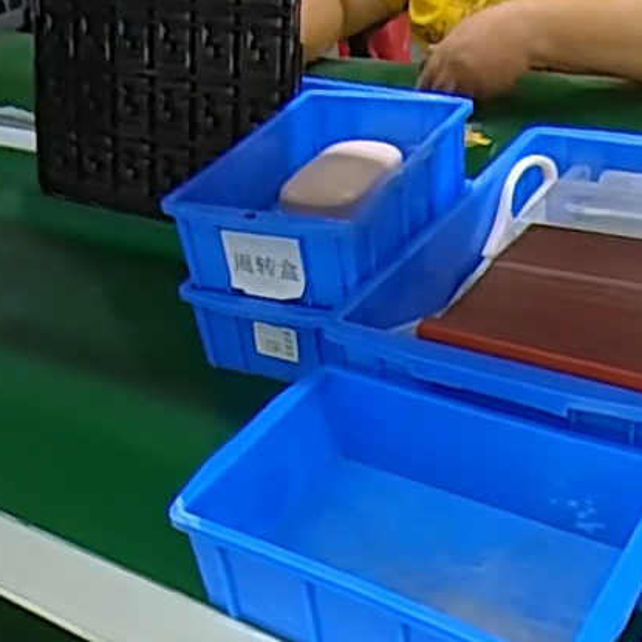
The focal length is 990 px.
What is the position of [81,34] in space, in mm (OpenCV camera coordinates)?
(-226, -270, 937)

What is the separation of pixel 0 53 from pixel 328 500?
4.653 feet

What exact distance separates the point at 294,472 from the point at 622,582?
0.642 ft

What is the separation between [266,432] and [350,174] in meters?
0.27

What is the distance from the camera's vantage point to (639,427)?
0.47 metres

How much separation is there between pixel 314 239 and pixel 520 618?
248mm

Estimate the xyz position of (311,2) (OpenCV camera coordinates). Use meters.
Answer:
(-0.012, -0.410, 1.272)

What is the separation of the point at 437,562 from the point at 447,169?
0.996 feet

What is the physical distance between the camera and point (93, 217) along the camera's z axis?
6.418 ft

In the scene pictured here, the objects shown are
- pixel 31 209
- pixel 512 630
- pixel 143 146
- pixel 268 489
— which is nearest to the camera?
pixel 512 630

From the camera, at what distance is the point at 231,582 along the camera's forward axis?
469 mm

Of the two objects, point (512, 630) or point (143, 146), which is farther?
point (143, 146)

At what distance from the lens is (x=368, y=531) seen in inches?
20.27

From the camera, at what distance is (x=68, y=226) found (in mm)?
2030

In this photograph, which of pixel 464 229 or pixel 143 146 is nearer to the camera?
pixel 464 229

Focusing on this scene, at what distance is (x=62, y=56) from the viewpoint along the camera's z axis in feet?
3.15

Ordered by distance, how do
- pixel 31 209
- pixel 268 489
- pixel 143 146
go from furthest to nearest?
pixel 31 209, pixel 143 146, pixel 268 489

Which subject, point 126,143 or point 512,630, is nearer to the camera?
point 512,630

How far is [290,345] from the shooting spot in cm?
64.1

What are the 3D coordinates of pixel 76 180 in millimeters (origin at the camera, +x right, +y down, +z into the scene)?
(-238, -137, 966)

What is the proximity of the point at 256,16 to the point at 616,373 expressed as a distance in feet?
1.59

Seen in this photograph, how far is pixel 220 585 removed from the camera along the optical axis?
0.47m

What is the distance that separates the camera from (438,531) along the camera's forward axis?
513 millimetres
